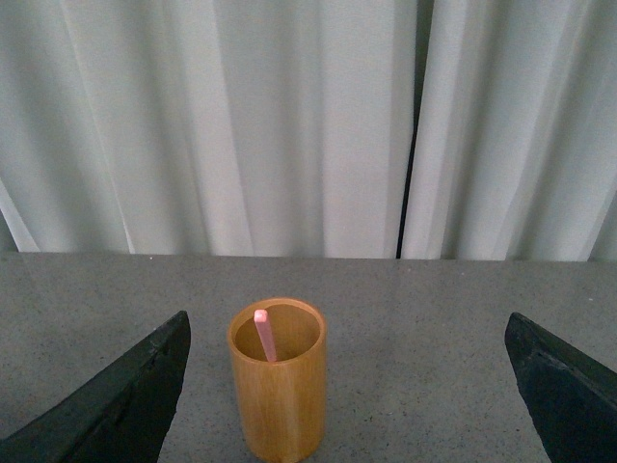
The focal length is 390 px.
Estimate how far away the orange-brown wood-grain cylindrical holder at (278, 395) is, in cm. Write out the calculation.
True span ≈ 7.6 cm
Edges: (234, 380), (326, 380)
Span in the image = 326 - 234 = 92 px
Depth = focal length × true span / span in the image = 390 × 7.6 / 92 = 32.2 cm
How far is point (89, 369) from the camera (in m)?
0.444
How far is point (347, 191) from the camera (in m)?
0.580
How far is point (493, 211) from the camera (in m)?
0.600
